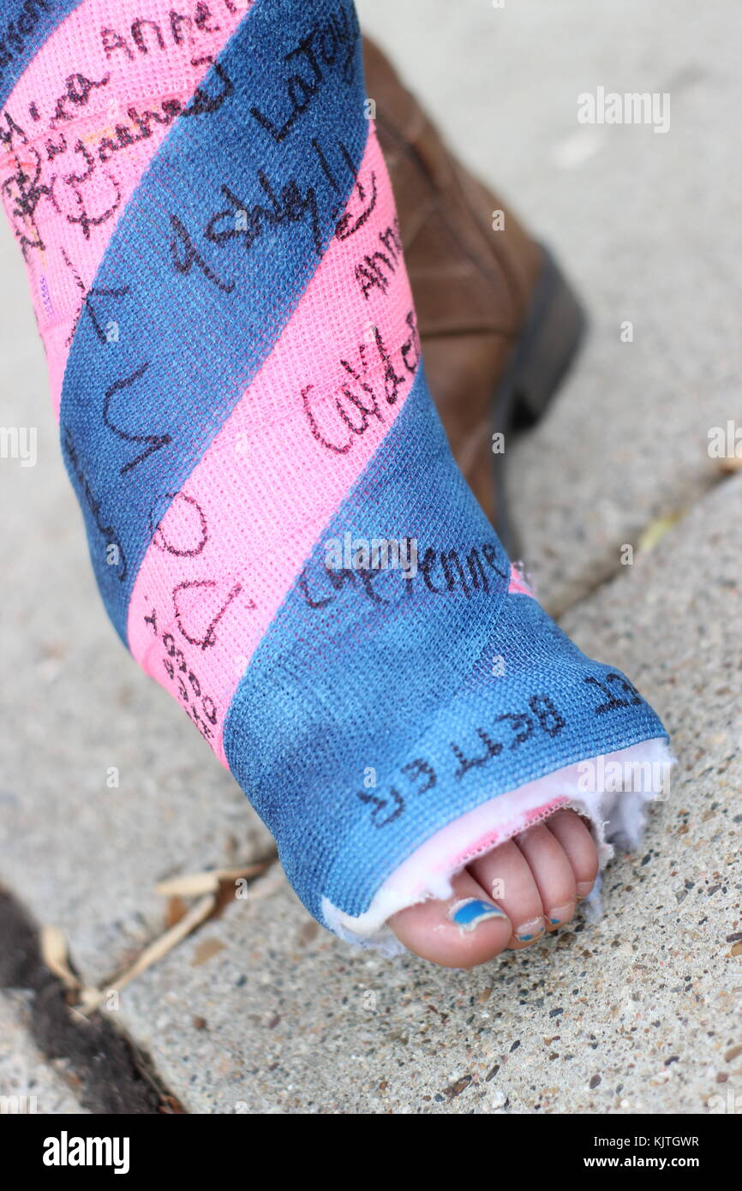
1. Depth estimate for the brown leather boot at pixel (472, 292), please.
Maybe 60.1 cm.
